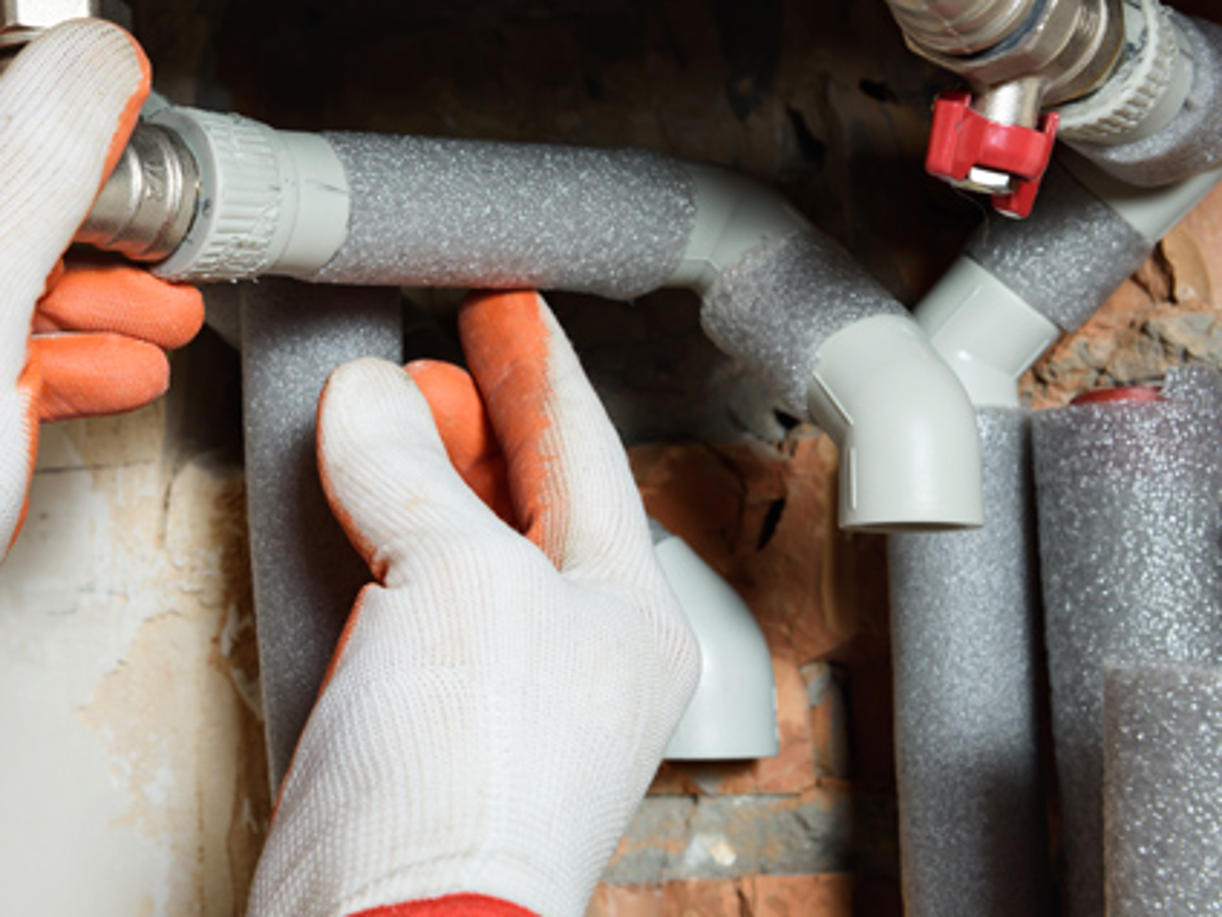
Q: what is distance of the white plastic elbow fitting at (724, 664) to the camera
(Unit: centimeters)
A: approximately 67.7 cm
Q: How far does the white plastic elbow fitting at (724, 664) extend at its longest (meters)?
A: approximately 0.070 m
